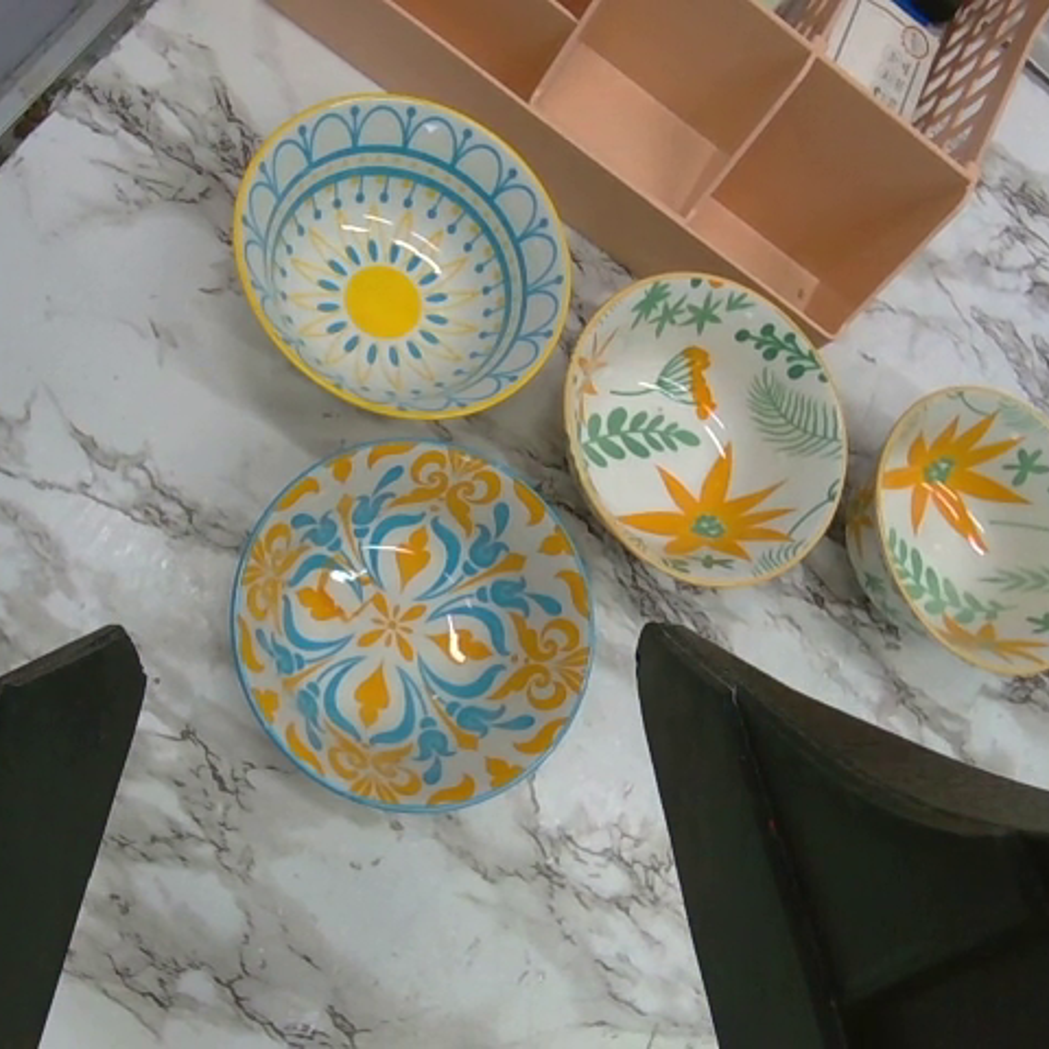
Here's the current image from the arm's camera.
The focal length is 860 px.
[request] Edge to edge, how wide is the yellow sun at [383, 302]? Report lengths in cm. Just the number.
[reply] 3.0
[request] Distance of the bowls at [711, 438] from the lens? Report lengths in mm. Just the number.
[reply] 372
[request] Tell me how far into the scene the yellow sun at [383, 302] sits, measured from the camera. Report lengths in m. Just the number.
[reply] 0.343
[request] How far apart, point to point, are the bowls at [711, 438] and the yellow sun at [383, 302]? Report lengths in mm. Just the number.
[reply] 152
